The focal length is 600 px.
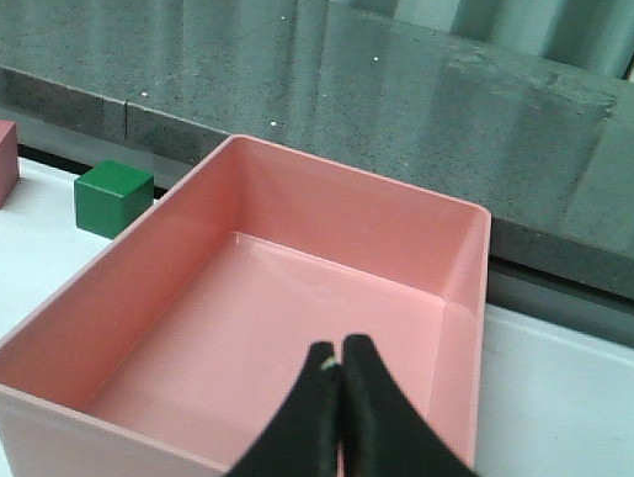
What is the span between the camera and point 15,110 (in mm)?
608

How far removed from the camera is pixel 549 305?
0.55m

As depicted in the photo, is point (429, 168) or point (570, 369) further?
point (429, 168)

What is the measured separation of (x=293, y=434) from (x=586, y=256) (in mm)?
487

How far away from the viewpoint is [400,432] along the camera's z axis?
0.08 metres

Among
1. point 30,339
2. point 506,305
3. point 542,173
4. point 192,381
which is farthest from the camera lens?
point 542,173

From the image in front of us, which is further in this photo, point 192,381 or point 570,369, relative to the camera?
point 570,369

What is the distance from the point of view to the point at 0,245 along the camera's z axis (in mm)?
524

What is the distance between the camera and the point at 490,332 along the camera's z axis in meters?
0.53

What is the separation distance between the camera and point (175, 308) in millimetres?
484

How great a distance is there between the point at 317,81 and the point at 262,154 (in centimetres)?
22.3

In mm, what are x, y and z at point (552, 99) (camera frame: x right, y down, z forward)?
(329, -195, 828)

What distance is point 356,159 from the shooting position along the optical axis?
561 mm

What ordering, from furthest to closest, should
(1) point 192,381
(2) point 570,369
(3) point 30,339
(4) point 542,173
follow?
(4) point 542,173 → (2) point 570,369 → (1) point 192,381 → (3) point 30,339

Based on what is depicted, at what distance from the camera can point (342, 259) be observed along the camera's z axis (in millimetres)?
565

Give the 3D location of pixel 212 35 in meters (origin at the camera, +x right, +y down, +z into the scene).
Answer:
(-0.137, -0.267, 0.795)

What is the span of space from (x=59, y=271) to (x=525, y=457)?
38.8 centimetres

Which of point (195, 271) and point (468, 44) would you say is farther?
point (468, 44)

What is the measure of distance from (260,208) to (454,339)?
0.22m

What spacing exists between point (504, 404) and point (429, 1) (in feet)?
2.73

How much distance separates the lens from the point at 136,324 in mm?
438

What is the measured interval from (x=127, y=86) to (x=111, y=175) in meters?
0.11

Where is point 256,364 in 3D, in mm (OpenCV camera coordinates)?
(-44, 92, 450)
